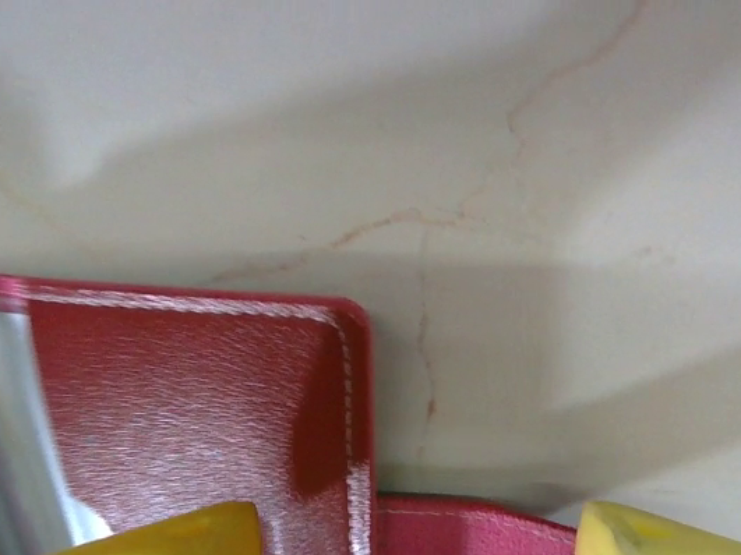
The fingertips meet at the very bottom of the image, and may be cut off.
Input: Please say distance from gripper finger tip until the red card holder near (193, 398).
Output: roughly 4.6 centimeters
